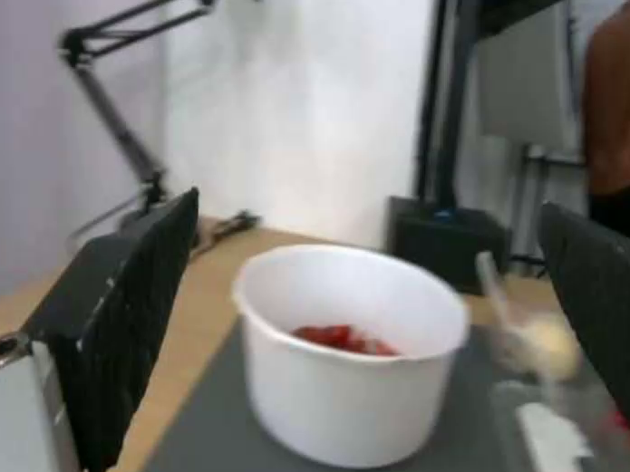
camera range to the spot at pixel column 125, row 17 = 74.6 cm
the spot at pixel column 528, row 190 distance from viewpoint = 270.1 cm
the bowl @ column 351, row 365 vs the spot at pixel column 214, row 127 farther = the spot at pixel column 214, row 127
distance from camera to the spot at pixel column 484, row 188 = 308.0 cm
